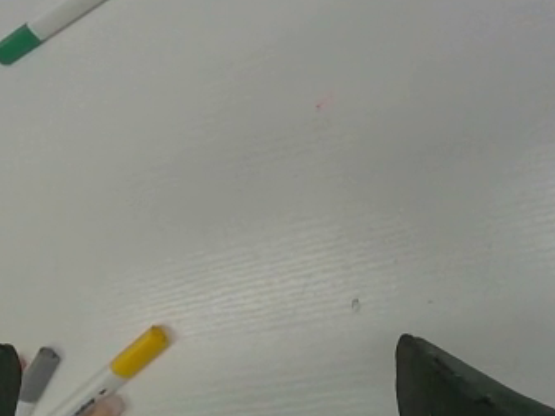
The camera is separated from the surface at (275,22) by 31.2 cm.
The camera is separated from the surface at (369,144) by 28.9 cm.
The camera is separated from the surface at (286,48) by 30.9 cm.
The camera is separated from the surface at (213,23) by 32.4 cm.
The camera is separated from the surface at (172,58) by 33.1 cm.
The camera is separated from the surface at (109,324) by 32.8 cm.
